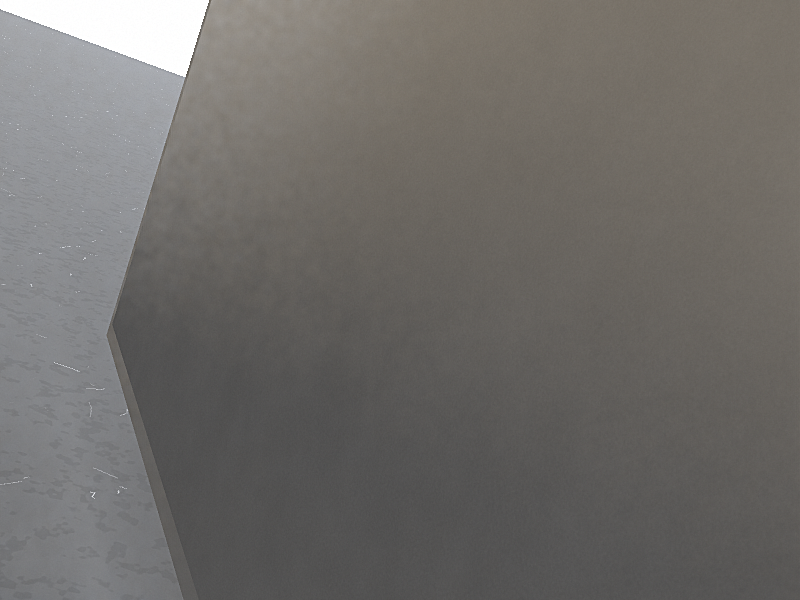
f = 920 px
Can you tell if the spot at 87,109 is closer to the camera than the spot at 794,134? no
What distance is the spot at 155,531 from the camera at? 52.6 centimeters
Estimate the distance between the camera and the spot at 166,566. 49.7 centimeters
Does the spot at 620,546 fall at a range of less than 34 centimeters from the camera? yes
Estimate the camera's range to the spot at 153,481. 41.5 centimeters
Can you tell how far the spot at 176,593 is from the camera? 47.7 centimeters
